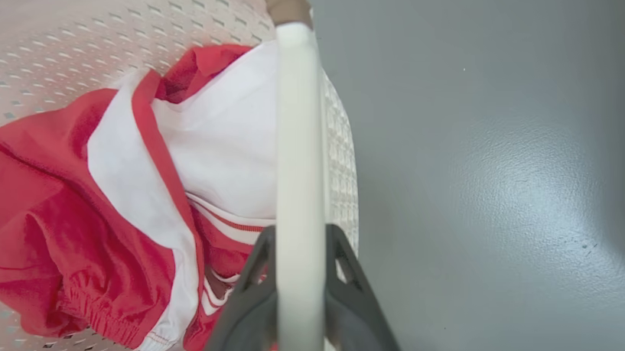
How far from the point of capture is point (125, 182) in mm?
183

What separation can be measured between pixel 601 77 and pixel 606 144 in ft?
0.132

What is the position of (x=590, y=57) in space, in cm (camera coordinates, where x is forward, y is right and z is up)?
(23.3, 16.6, 7.0)

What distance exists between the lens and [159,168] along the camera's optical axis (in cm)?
18.4

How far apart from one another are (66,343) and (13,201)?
10.2 cm

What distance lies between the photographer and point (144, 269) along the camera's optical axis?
21.1 cm

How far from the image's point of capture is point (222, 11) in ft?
0.528

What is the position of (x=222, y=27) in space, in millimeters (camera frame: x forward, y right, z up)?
(173, -41, 68)

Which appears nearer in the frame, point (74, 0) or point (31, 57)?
point (74, 0)

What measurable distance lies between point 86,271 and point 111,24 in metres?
0.132

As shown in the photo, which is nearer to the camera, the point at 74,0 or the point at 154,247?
the point at 74,0

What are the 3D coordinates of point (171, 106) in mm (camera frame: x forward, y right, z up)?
(204, -77, 38)

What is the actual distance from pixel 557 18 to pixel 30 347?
1.286 ft

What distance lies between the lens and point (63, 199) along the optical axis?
205mm

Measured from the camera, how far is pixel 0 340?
0.222m

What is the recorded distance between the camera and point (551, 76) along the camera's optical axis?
0.771 feet

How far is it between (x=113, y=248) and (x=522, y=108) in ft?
0.859

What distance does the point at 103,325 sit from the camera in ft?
0.630

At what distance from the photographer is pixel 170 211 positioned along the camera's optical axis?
0.614ft

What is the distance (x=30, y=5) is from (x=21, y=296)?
16.7cm
